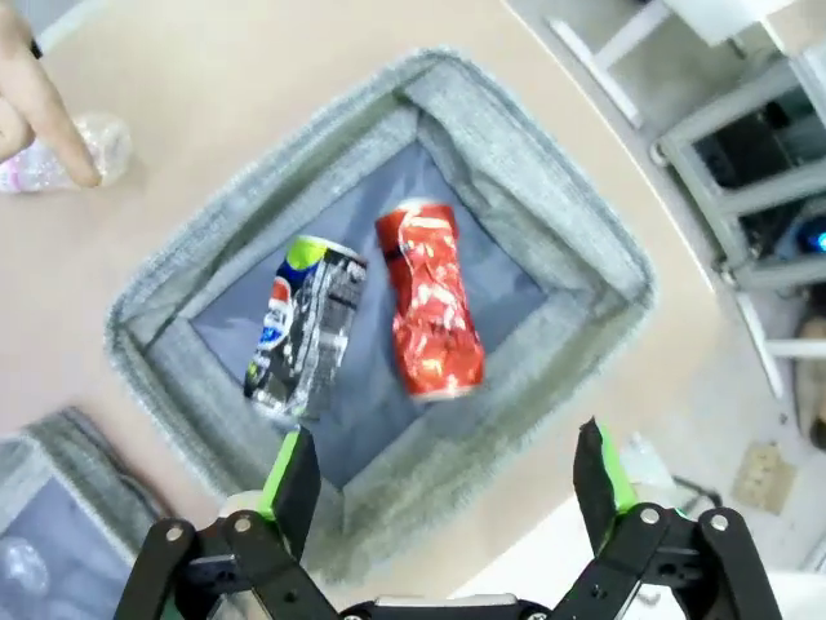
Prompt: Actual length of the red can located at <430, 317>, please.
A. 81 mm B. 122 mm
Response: B.

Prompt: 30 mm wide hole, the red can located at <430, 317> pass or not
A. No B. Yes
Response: A.

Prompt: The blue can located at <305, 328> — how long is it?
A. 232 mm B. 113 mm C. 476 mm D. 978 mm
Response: B.

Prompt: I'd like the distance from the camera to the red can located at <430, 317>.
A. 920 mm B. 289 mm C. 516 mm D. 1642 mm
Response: B.

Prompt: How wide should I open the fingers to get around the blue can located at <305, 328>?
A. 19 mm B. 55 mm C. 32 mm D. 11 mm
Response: B.

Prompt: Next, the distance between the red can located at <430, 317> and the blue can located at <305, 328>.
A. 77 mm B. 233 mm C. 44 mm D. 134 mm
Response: A.

